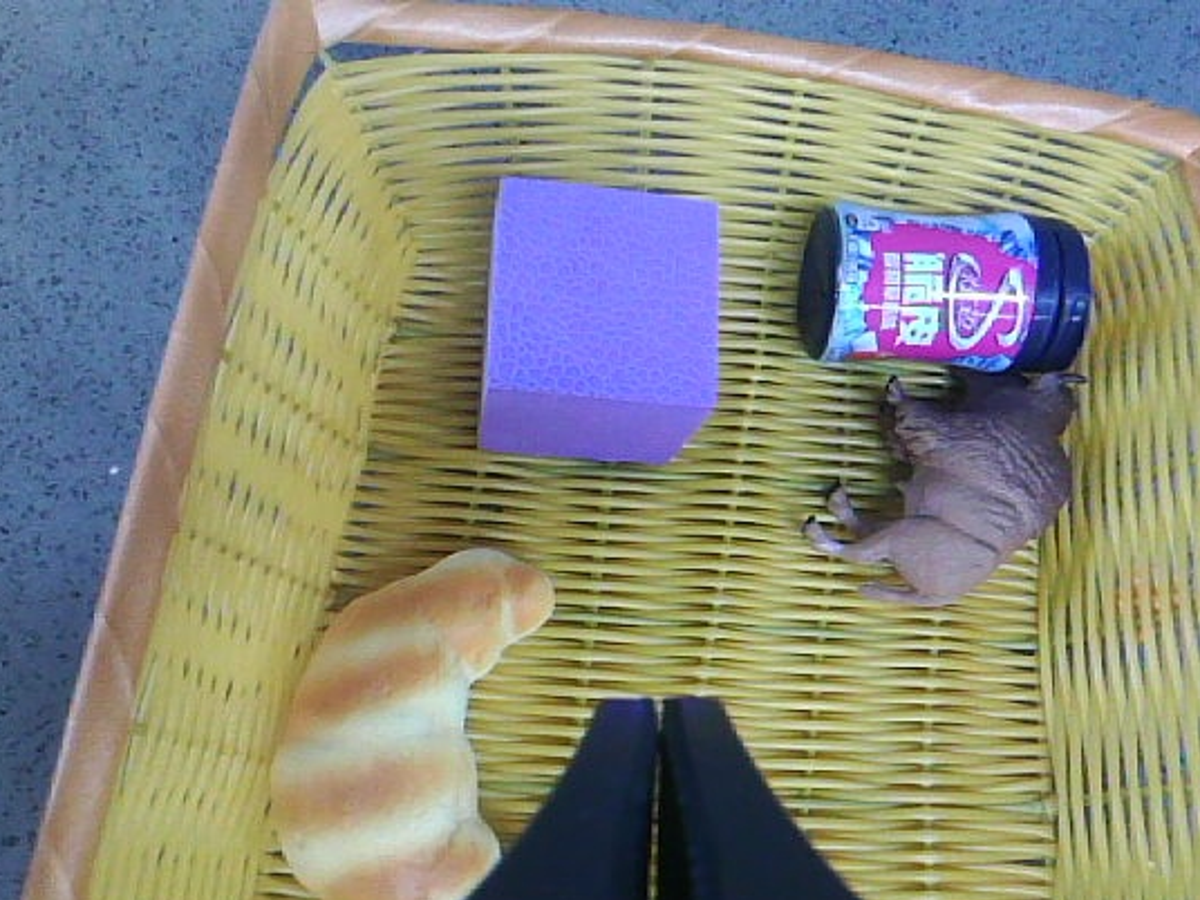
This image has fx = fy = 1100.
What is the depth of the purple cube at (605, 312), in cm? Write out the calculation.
Actual size ≈ 7.6 cm
Edges: (594, 457), (615, 189)
Size in pixels = √((615 - 594)² + (457 - 189)²) = 269 px
Distance from the camera = focal length × actual size / size in pixels = 1100 × 7.6 / 269 = 31.1 cm
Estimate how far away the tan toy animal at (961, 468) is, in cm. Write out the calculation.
Actual size ≈ 8.0 cm
Edges: (885, 598), (1016, 376)
Size in pixels = √((1016 - 885)² + (598 - 376)²) = 258 px
Distance from the camera = focal length × actual size / size in pixels = 1100 × 8.0 / 258 = 34.1 cm
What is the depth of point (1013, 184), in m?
0.346
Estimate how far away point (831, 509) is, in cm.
33.9
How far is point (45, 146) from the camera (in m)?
0.350
